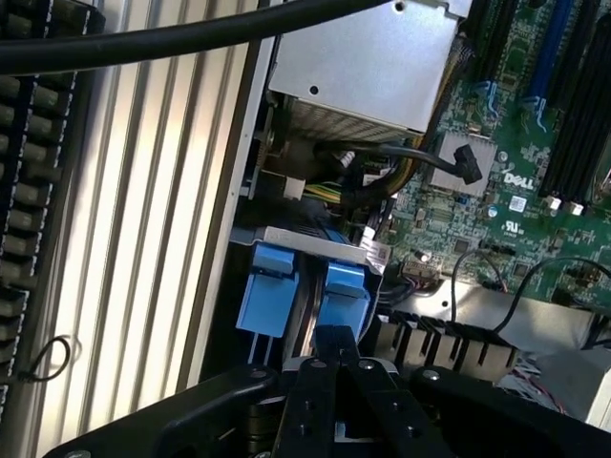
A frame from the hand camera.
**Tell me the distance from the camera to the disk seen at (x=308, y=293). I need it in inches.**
around 6.8 inches

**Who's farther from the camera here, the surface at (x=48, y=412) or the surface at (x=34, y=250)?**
the surface at (x=48, y=412)

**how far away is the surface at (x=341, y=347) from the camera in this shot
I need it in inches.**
around 4.9 inches

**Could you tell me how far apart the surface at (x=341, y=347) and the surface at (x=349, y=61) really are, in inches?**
around 4.0 inches

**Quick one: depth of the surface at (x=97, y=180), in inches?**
around 11.8 inches

